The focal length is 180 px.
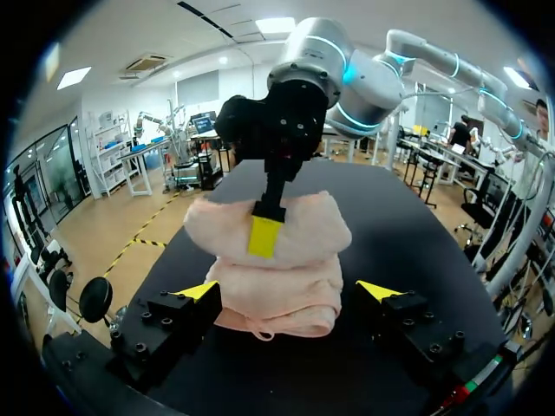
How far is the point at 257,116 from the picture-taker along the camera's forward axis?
0.148 m

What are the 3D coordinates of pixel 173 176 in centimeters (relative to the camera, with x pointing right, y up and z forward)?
(-163.5, 56.6, 231.0)

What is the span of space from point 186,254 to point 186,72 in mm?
4952

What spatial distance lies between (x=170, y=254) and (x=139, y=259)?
1.447 m

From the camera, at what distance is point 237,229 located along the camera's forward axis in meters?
0.174

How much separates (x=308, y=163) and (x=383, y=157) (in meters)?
2.675

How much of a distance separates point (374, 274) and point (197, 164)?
2.484 m

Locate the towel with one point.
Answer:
(277, 277)

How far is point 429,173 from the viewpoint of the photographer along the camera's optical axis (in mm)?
1868

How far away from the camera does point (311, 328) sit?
172mm

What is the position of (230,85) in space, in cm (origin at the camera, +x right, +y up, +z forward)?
(-133.0, 314.2, 350.7)

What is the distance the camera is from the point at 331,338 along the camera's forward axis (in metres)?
0.185

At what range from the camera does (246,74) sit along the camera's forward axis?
132.59 inches

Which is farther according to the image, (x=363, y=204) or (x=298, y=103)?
(x=363, y=204)

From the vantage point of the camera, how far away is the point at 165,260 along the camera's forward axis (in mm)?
286

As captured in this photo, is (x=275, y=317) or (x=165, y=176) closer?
(x=275, y=317)

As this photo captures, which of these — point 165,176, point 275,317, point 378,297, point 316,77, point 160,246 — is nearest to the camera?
point 378,297

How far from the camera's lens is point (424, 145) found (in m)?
1.626
